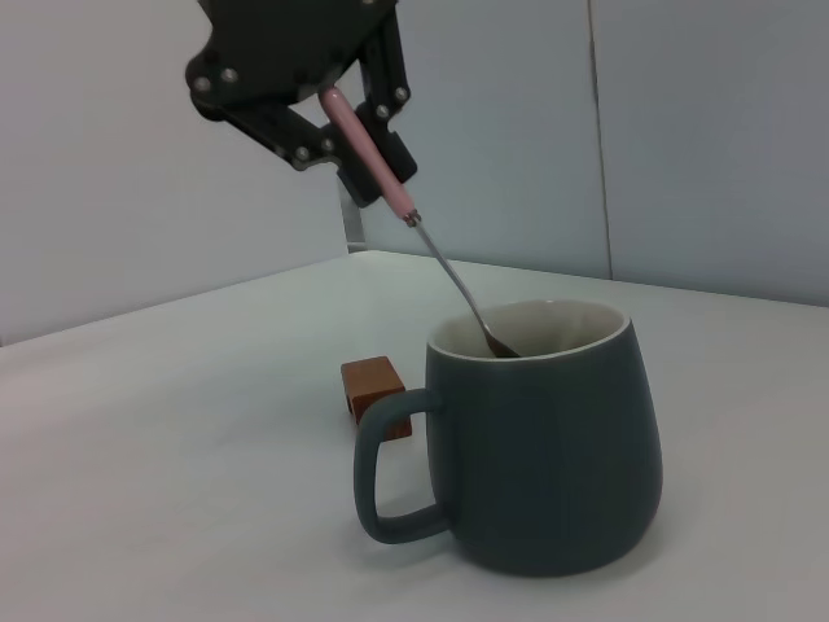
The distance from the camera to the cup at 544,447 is 10.8 in.
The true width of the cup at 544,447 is 4.5 in.
